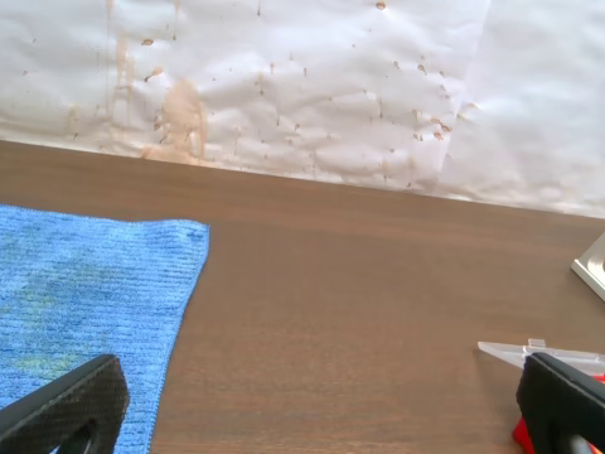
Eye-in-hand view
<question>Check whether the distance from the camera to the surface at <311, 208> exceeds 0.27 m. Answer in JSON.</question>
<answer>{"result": true}</answer>
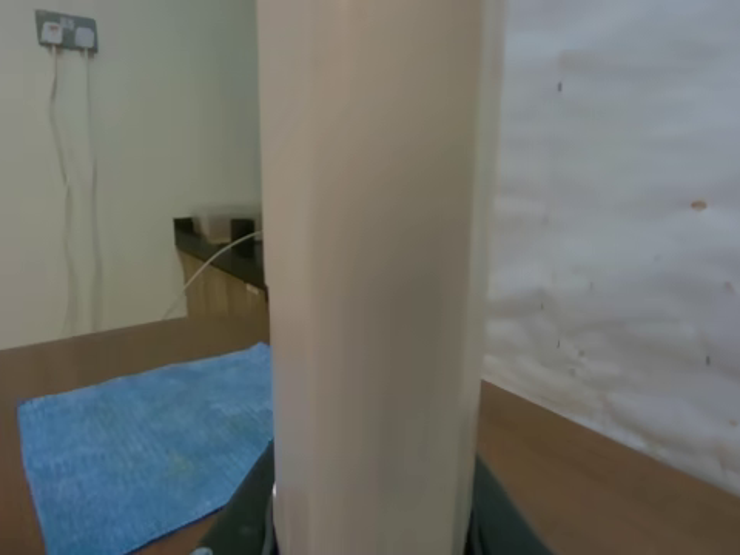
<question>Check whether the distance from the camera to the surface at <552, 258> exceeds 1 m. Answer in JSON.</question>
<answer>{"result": false}</answer>
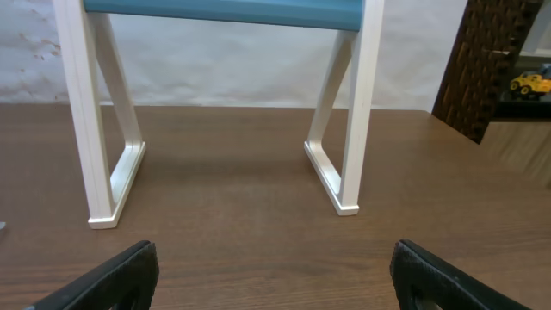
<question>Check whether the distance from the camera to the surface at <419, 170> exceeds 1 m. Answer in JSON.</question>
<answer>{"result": false}</answer>
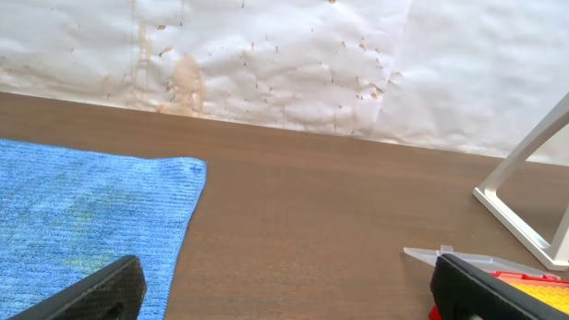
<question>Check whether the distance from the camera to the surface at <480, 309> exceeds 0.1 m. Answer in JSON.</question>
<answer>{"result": false}</answer>
